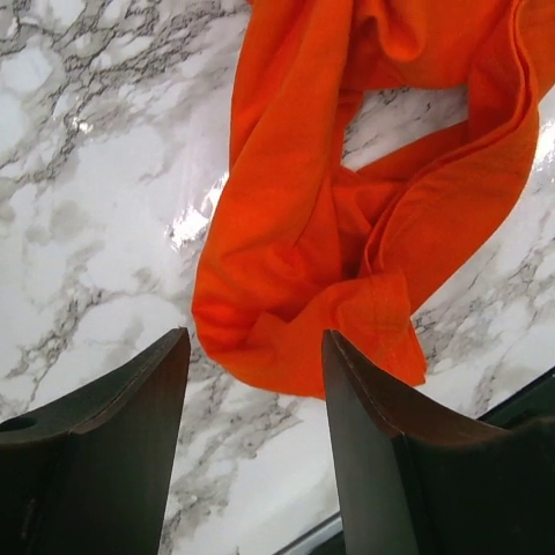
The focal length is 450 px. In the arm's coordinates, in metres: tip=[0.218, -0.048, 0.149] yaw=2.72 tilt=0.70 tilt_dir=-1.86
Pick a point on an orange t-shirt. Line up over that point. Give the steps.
Orange t-shirt: at (320, 245)
Spot straight below the gripper: (283, 282)
Gap right in the picture ≈ 0.020 m
Gap up in the picture ≈ 0.021 m
Picture right, in the arm's axes = (cos(yaw), sin(yaw)) = (cos(2.72), sin(2.72)) = (-0.912, 0.409)
Picture up, in the arm's axes = (-sin(yaw), cos(yaw)) = (-0.409, -0.912)
Move = gap right · picture right + gap up · picture up = 0.020 · (-0.912, 0.409) + 0.021 · (-0.409, -0.912) = (-0.027, -0.011) m
Goal = tip + move = (0.218, -0.048) + (-0.027, -0.011) = (0.191, -0.059) m
Distance to move = √((-0.027)² + (-0.011)²) = 0.029 m
Lined up to begin with (within 0.02 m)? 0.029 ≥ 0.02, so no
